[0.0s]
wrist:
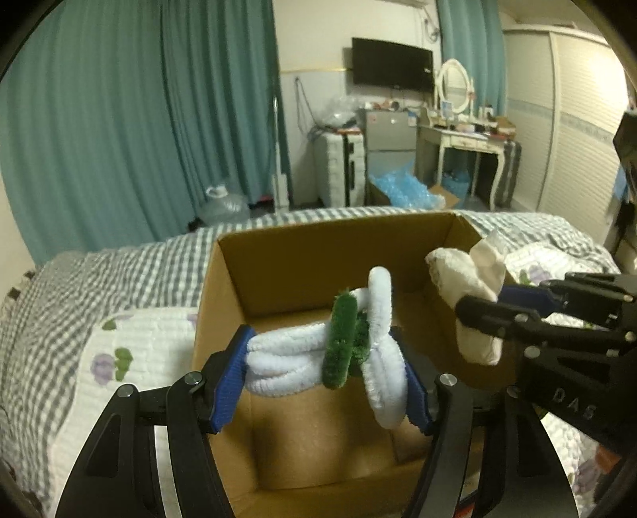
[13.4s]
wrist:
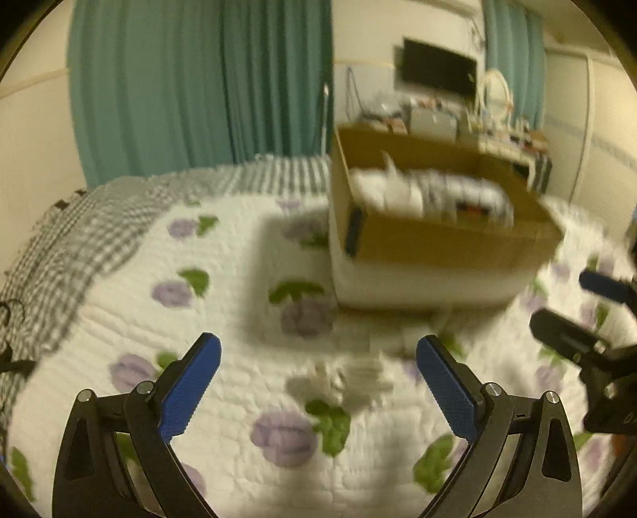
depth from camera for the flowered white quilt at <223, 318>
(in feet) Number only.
0.7
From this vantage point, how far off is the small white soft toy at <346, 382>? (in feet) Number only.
0.5
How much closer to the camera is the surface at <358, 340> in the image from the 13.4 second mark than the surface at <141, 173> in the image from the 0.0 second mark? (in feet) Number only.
3.1
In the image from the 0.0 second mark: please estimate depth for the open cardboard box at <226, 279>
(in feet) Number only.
0.6
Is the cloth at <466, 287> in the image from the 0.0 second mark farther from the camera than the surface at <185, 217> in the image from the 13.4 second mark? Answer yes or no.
no
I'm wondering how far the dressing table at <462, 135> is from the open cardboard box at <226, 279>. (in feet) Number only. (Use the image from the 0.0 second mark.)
6.4
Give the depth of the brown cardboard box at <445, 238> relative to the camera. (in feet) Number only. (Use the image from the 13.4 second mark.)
0.4
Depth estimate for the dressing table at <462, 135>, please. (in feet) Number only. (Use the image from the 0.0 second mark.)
4.6
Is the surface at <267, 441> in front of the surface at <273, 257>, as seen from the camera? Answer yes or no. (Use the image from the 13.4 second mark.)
yes
